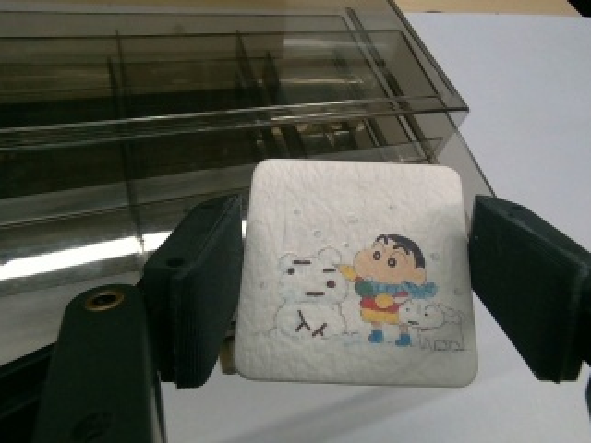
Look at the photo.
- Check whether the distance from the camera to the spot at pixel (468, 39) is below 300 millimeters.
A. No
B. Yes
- A
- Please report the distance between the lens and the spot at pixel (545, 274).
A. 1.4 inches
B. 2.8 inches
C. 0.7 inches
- B
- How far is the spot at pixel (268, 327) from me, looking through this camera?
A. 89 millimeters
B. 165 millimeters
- A
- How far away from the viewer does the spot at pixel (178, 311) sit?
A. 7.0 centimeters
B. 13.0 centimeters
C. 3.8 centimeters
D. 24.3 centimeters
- A
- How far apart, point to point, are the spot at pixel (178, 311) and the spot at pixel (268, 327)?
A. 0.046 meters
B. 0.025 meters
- B
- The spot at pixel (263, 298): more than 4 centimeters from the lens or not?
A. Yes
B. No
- A
